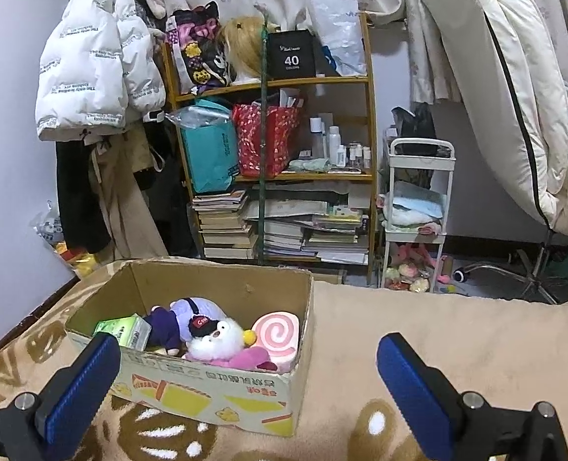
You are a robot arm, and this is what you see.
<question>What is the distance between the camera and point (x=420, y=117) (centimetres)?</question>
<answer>74.9 centimetres.</answer>
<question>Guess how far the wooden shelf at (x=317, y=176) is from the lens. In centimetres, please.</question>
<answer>103.5 centimetres.</answer>
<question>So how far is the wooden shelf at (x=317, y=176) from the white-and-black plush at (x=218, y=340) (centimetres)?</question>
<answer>82.2 centimetres.</answer>
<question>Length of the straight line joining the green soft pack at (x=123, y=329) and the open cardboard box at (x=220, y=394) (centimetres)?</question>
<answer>12.3 centimetres.</answer>
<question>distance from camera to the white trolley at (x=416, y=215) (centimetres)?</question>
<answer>87.3 centimetres.</answer>
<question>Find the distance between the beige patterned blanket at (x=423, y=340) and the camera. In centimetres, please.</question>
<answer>36.7 centimetres.</answer>
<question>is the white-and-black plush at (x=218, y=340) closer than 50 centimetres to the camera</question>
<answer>Yep.</answer>
